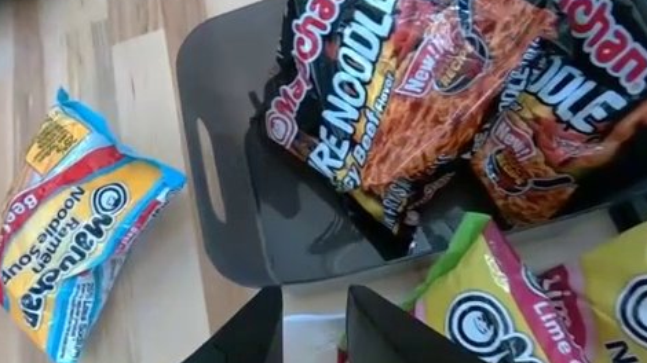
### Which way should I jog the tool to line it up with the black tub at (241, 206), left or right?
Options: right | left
left

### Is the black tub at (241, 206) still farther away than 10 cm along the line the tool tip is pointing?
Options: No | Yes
Yes

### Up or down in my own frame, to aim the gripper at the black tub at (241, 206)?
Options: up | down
down

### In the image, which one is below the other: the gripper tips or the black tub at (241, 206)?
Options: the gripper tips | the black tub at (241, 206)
the gripper tips

